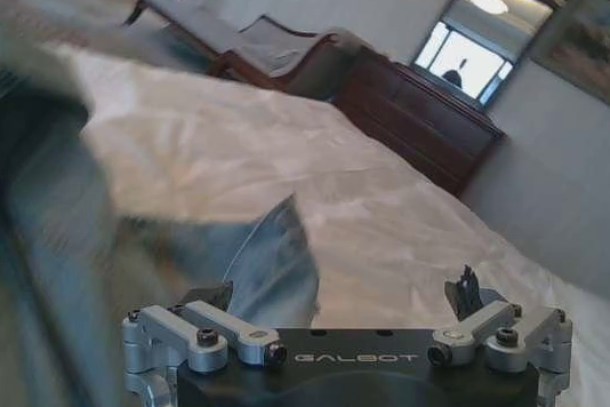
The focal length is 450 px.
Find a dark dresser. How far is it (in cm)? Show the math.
Position in the image: (444, 137)
Endpoints: (350, 71), (480, 164)
Span in pixels = √((480 - 350)² + (164 - 71)²) = 160 px
Real span ≈ 110.7 cm
Depth = focal length × real span / span in pixels = 450 × 110.7 / 160 = 311.3 cm
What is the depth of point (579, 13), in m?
2.950
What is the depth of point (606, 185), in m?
2.993
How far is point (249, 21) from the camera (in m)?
4.048
